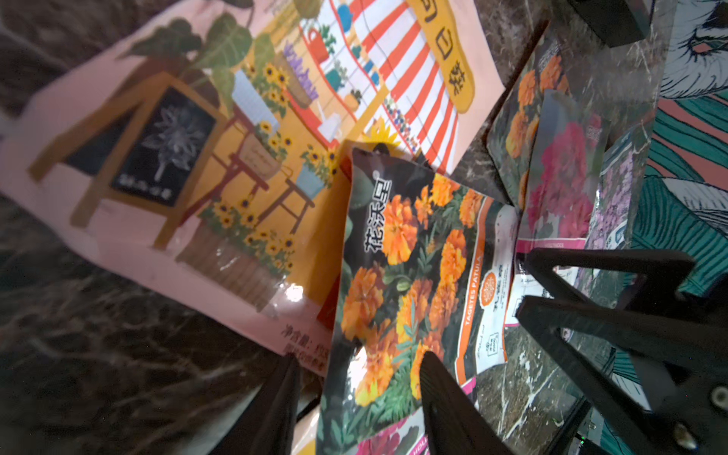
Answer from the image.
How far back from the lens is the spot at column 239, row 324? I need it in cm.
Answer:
around 8.6 centimetres
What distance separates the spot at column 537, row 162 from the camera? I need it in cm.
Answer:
around 18.9 centimetres
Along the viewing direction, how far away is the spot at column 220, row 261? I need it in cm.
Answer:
around 7.9 centimetres
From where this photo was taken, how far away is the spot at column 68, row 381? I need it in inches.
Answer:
around 2.5 inches
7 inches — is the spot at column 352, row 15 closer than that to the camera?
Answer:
yes
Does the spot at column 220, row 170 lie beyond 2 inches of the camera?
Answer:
yes
